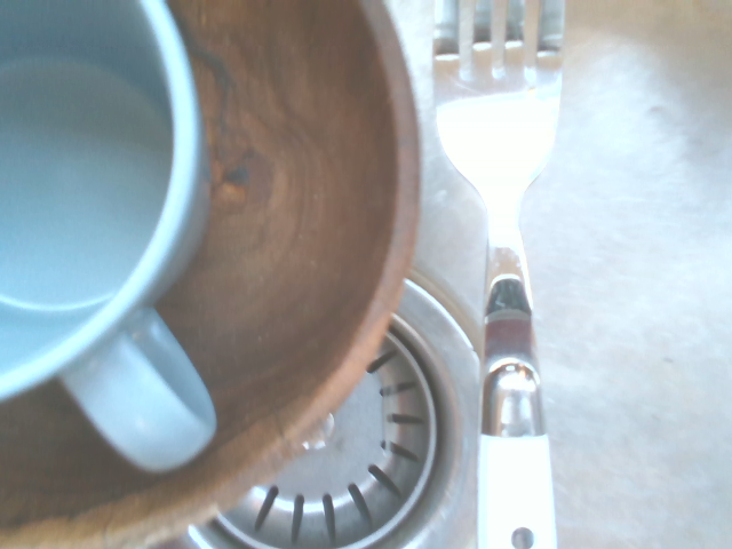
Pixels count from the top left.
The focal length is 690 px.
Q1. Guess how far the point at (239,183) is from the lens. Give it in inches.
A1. 7.5 inches

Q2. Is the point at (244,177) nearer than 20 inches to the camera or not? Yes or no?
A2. yes

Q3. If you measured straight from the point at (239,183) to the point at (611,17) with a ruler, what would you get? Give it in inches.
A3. 4.4 inches

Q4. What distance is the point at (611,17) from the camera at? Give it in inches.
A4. 7.6 inches

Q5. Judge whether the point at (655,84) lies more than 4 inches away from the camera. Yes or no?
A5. yes

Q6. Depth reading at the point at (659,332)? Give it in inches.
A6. 7.7 inches

